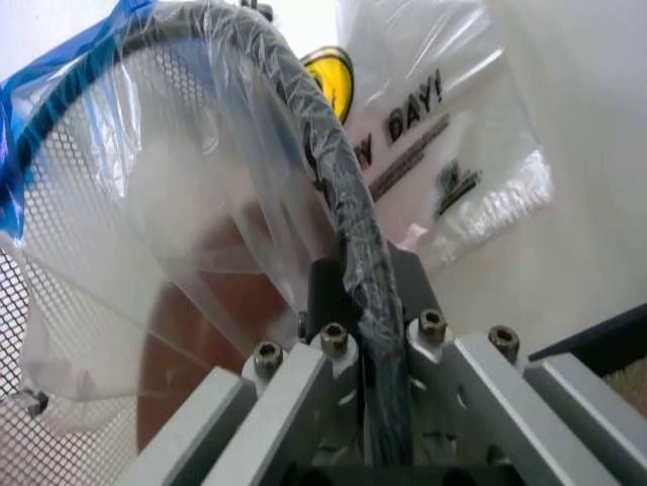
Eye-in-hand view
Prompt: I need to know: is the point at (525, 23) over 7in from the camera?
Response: Yes

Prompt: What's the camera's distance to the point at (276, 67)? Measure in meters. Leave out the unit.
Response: 0.106

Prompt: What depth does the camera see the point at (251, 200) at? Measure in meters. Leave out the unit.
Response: 0.161

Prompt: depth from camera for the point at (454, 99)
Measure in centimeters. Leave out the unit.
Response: 28.4

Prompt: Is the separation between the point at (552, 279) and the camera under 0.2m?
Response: No

